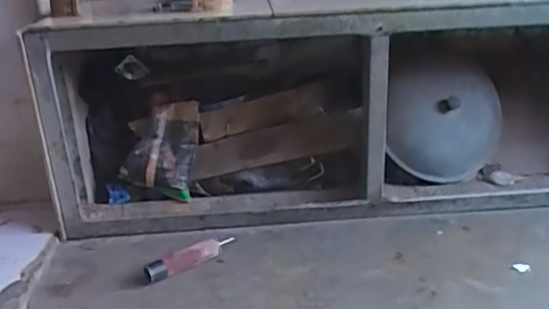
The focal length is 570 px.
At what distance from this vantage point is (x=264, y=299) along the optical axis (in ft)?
2.85

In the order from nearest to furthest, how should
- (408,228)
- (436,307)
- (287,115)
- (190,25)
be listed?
1. (436,307)
2. (190,25)
3. (408,228)
4. (287,115)

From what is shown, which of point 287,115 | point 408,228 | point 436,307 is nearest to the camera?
point 436,307

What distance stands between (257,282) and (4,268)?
42.4cm

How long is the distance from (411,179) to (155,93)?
542 millimetres

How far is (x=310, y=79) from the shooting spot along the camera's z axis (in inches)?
44.41

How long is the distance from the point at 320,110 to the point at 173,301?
0.49 metres

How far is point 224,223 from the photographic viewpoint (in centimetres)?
105.6

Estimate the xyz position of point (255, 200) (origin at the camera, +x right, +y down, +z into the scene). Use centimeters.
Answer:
(-3.7, 9.0, 111.1)

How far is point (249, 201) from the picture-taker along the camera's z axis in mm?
1094

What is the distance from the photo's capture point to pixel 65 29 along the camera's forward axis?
93.6 centimetres

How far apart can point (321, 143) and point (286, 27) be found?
256 mm

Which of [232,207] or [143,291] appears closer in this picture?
[143,291]

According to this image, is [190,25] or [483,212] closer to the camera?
[190,25]

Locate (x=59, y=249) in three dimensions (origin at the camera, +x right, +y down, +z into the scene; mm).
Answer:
(-392, 172, 1030)

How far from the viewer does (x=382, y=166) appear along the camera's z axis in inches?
42.42

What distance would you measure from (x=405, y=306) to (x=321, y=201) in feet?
0.95

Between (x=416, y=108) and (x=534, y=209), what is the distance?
0.29m

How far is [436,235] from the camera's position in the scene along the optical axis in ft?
3.34

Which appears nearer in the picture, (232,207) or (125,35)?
(125,35)

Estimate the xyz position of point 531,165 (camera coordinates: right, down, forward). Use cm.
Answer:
(51.9, 2.3, 114.1)

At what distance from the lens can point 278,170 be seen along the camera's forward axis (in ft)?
3.71

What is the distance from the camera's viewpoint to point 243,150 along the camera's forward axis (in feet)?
3.67
